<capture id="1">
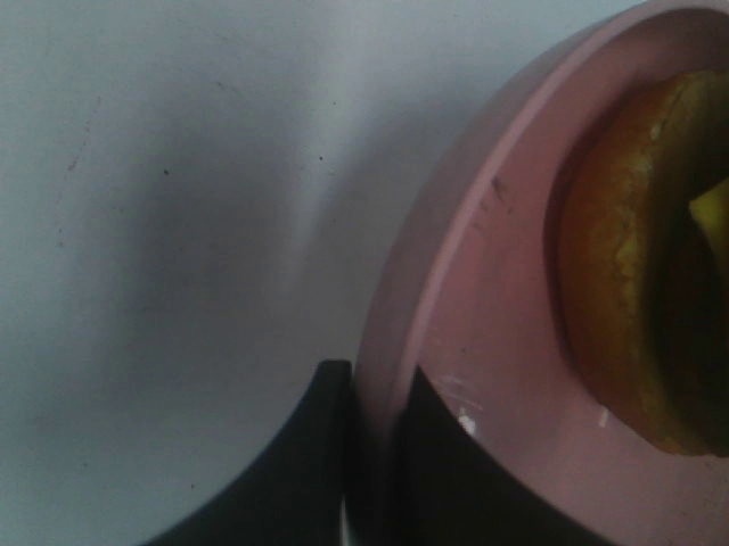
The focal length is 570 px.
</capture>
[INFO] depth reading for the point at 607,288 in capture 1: 14.8 centimeters.
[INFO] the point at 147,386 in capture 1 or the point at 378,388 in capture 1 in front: The point at 378,388 in capture 1.
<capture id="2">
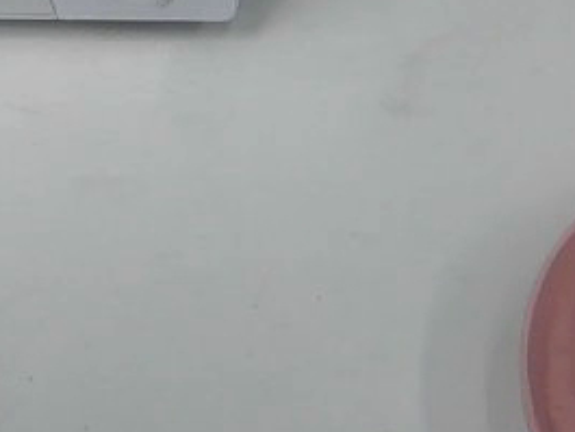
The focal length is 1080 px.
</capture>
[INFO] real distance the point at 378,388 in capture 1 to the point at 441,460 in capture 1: 2.3 centimeters.
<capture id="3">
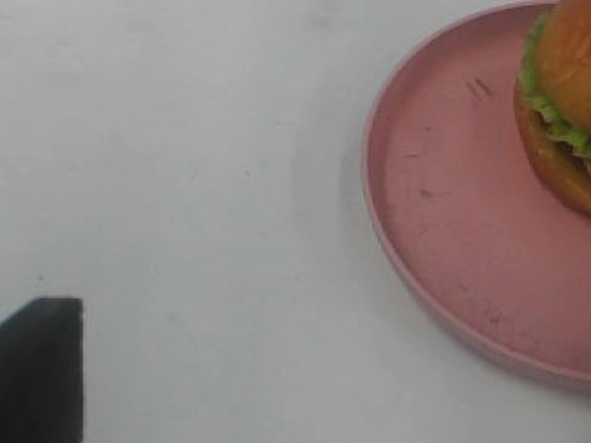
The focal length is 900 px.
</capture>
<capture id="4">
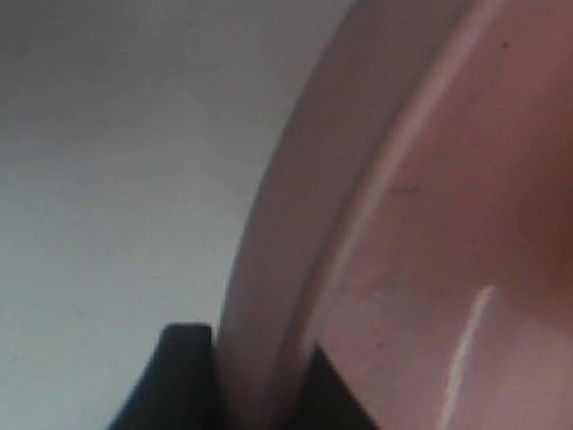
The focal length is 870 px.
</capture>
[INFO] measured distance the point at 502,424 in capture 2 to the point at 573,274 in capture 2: 6.6 centimeters.
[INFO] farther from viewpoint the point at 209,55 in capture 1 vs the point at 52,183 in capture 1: The point at 209,55 in capture 1.
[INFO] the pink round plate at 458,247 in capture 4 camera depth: 12.1 centimeters.
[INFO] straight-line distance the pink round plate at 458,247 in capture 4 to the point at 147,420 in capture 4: 5.1 centimeters.
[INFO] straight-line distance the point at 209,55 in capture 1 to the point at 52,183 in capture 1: 6.6 centimeters.
